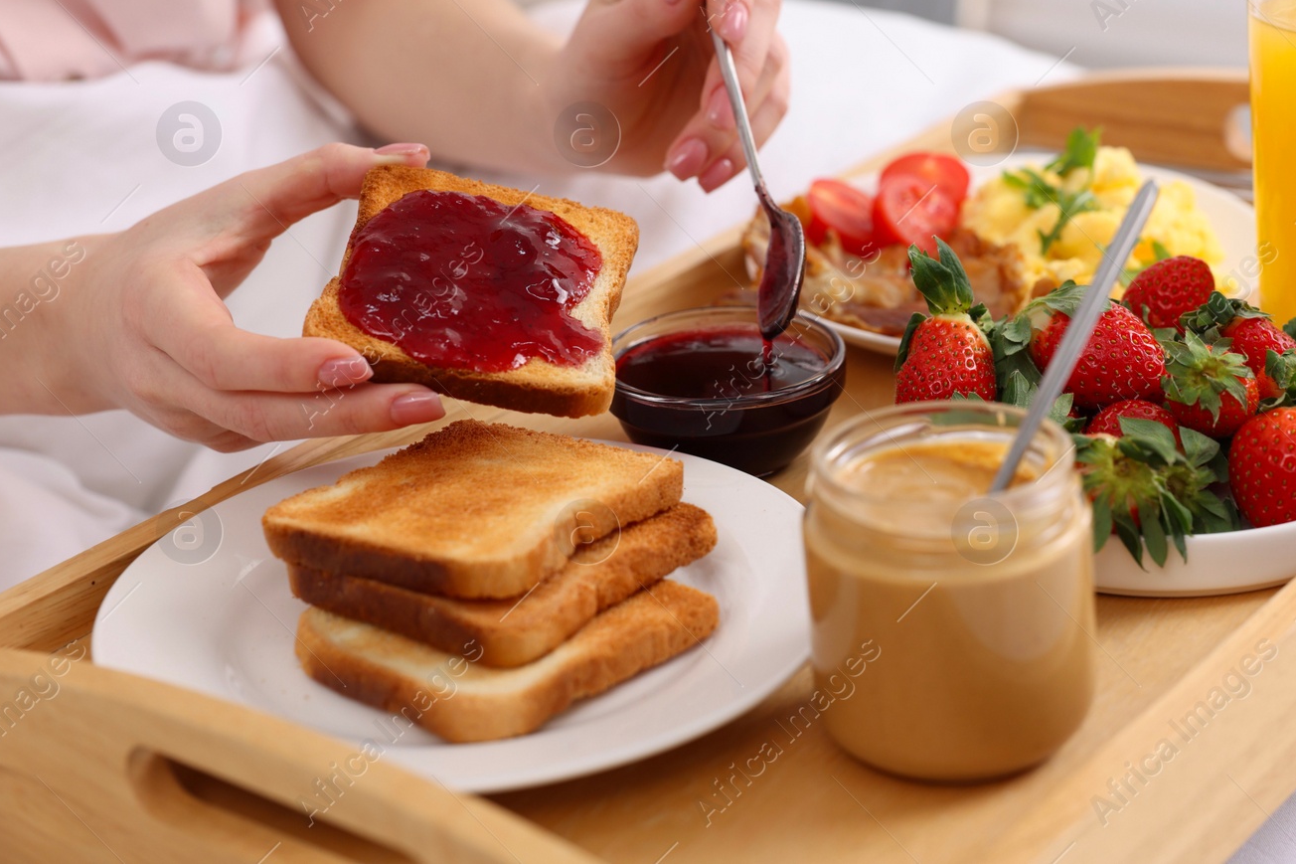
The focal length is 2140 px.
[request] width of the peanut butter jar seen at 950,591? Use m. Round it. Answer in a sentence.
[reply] Edge to edge, the peanut butter jar seen at 950,591 spans 0.07 m.
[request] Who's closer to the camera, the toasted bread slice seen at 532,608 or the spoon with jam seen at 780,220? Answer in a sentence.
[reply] Between the toasted bread slice seen at 532,608 and the spoon with jam seen at 780,220, the lens is nearest to the toasted bread slice.
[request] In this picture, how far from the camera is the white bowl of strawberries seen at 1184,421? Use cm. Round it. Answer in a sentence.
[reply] The white bowl of strawberries seen at 1184,421 is at a depth of 62 cm.
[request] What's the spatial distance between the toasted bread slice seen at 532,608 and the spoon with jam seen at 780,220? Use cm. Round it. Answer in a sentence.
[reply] The segment joining the toasted bread slice seen at 532,608 and the spoon with jam seen at 780,220 has a length of 22 cm.
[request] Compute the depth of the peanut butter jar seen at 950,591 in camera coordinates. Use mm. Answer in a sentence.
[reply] The peanut butter jar seen at 950,591 has a depth from the camera of 511 mm.
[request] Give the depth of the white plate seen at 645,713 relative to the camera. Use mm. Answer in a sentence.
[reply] Looking through the camera, the white plate seen at 645,713 is about 557 mm away.
